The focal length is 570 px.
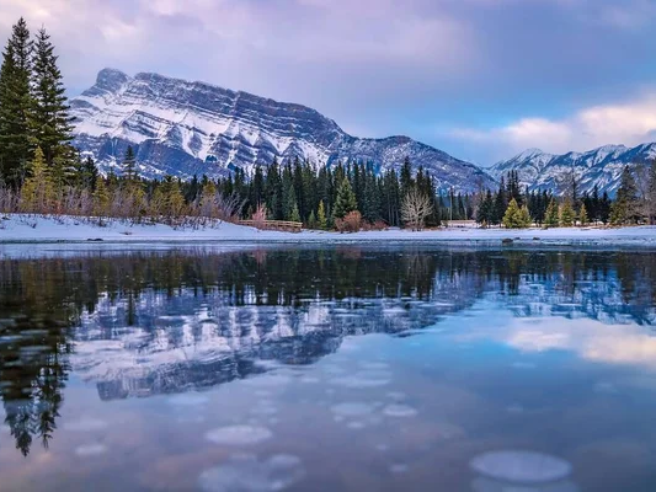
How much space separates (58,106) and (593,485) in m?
52.1

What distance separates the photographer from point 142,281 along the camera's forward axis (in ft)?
40.7

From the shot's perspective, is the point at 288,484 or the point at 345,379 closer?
the point at 288,484

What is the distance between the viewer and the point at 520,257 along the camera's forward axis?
2176cm

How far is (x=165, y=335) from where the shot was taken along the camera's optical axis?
6677 mm

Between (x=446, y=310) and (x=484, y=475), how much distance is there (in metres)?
5.74

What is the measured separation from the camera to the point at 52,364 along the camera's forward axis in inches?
208

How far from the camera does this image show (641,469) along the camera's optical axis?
3134 millimetres

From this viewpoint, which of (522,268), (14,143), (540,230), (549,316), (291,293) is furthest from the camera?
(540,230)

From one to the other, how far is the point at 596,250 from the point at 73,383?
26.7 m

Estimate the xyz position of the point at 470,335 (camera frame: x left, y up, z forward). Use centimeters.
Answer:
(-169, -106, 674)

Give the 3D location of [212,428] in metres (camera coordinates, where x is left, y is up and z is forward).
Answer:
(0.76, -1.20, 3.72)

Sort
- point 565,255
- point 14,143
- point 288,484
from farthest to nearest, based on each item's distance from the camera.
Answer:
point 14,143 → point 565,255 → point 288,484

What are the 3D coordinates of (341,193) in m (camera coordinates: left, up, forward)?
(-1.89, 7.31, 79.28)

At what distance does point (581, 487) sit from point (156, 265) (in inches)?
620

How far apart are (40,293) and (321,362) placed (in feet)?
22.8

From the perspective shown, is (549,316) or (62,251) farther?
(62,251)

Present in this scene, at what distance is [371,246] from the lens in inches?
1312

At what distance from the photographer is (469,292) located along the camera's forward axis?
11.0m

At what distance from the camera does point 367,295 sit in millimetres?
10306

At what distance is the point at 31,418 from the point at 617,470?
3.75 meters

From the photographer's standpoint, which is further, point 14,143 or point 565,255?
point 14,143

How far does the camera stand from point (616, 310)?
8505 millimetres
